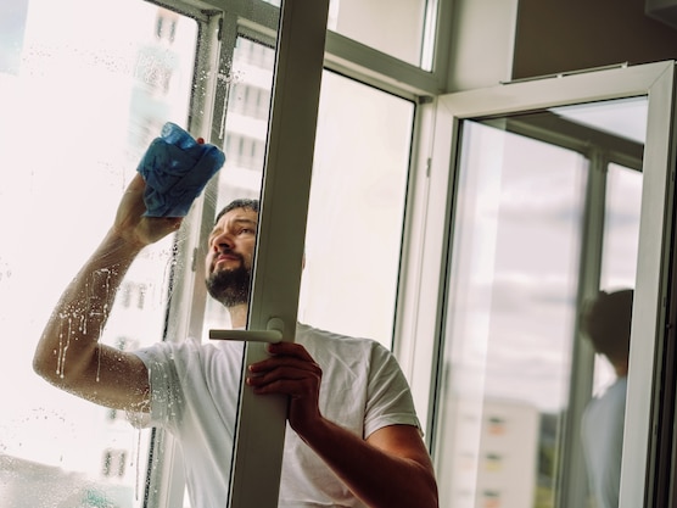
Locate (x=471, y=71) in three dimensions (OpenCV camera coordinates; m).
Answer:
(0.39, -0.53, 2.65)

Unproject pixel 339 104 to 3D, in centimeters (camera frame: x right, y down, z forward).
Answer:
(0, -42, 254)

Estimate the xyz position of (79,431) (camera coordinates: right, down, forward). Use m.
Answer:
(-0.40, 0.27, 1.38)

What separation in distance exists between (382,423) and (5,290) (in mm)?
796

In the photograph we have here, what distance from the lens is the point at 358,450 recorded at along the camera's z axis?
1601 mm

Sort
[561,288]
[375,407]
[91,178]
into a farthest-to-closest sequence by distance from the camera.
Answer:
[561,288] → [375,407] → [91,178]

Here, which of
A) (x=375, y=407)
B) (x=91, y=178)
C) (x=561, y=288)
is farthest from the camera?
(x=561, y=288)

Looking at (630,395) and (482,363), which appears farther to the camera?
(482,363)

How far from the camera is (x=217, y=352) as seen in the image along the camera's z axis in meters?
1.50

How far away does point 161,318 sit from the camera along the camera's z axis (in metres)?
1.45

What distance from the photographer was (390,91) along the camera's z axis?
8.70 feet

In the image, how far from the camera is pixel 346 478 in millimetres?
1606

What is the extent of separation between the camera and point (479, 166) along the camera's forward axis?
259 centimetres

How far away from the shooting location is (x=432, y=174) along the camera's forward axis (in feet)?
8.74

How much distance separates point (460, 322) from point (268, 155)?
1210mm

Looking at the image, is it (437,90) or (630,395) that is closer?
(630,395)

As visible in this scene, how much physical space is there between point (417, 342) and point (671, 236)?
0.84 meters

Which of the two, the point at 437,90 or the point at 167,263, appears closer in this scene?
the point at 167,263

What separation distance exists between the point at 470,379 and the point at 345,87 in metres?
0.90

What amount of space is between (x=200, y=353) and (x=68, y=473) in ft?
0.90

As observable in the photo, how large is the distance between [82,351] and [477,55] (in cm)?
166

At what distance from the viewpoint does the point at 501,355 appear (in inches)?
98.5

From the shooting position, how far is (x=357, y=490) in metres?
1.63
